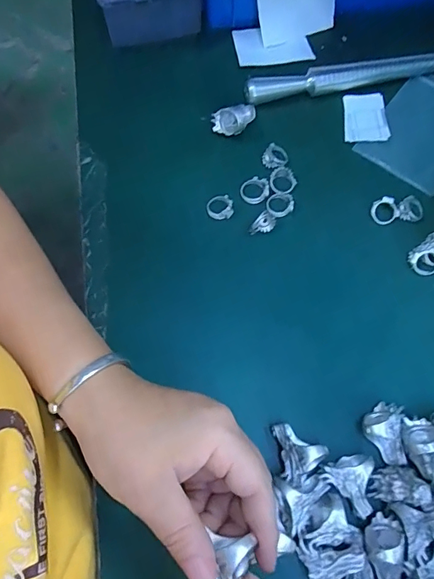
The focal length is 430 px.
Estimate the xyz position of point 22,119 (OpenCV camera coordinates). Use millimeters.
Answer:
(-611, -534, 1337)

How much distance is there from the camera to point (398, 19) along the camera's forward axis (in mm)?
414

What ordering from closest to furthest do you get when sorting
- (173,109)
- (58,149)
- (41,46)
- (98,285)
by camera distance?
(98,285)
(173,109)
(58,149)
(41,46)

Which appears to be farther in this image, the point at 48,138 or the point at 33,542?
the point at 48,138

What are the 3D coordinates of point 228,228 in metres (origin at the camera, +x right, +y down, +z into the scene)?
(0.009, -0.050, 0.352)

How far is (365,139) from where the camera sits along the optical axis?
1.237 feet

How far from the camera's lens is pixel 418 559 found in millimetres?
253

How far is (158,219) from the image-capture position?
0.359 meters

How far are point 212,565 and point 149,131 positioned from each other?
0.336m

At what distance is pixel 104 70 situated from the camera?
0.413 m

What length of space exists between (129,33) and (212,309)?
0.280m

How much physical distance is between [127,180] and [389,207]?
221 mm

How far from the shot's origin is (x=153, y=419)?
0.691 ft

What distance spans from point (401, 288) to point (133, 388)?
0.745 feet

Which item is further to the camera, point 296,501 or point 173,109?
point 173,109

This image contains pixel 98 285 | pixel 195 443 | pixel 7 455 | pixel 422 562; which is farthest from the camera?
pixel 98 285

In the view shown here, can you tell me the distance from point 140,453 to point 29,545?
0.061 meters

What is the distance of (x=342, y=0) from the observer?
0.406 m

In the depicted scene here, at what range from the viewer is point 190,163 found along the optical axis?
1.222ft

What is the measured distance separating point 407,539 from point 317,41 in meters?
0.431

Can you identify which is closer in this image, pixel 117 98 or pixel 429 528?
pixel 429 528

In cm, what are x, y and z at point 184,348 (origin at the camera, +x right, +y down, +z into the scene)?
(-2.5, 4.5, 32.4)

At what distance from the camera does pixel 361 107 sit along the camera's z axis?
0.388m
